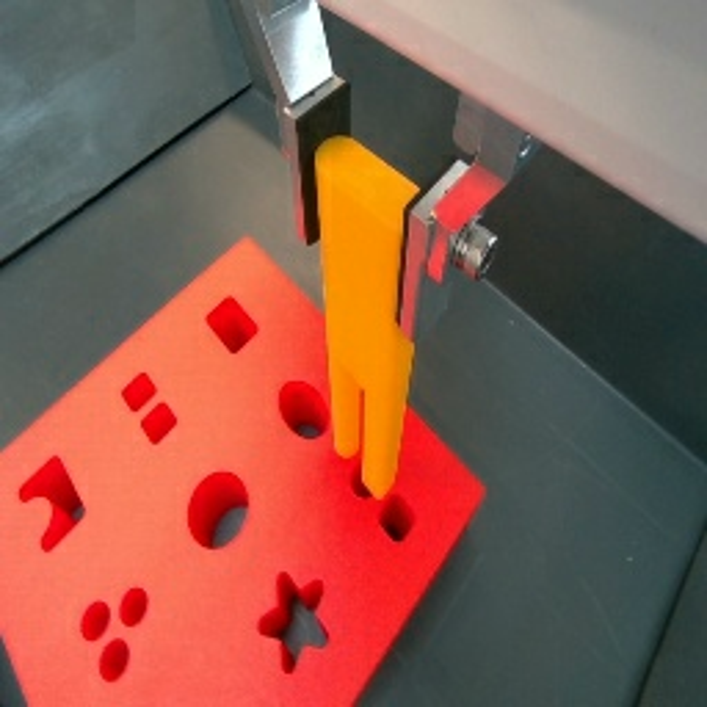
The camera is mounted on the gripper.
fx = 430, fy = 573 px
the spot at pixel 468,117 depth estimate (millimetres): 100
foreground pick, the spot at pixel 20,556 vs the spot at pixel 200,75: spot at pixel 20,556
the spot at pixel 622,172-the star @ 288,617 closer to camera: spot at pixel 622,172
lens-to-spot at pixel 56,354 distance (millimetres): 361
depth to the spot at pixel 650,633 (millimetres): 268
